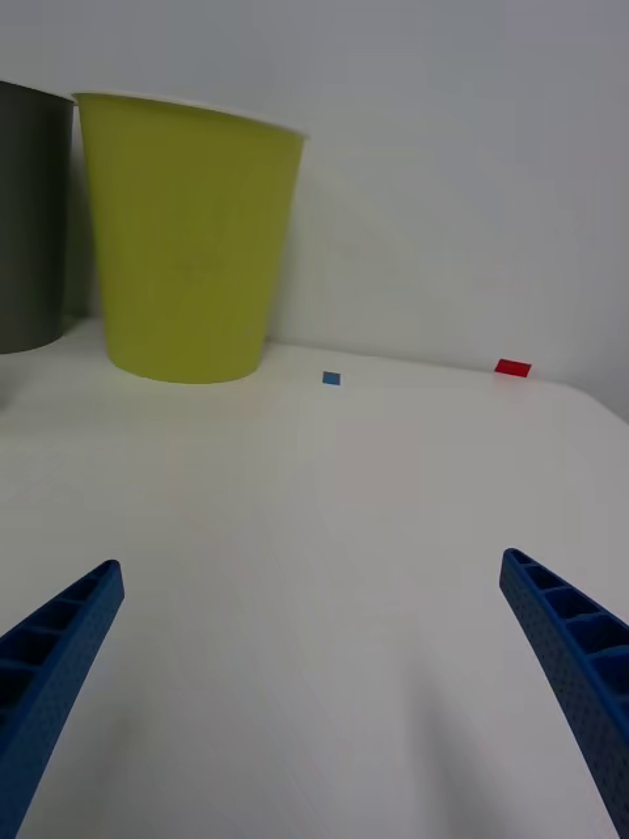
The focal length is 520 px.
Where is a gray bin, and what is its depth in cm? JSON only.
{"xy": [30, 216], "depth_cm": 45.6}
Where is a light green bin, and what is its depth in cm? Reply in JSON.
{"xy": [188, 236], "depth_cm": 42.7}
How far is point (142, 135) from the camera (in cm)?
38.8
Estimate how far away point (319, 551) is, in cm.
29.4
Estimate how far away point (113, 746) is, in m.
0.181
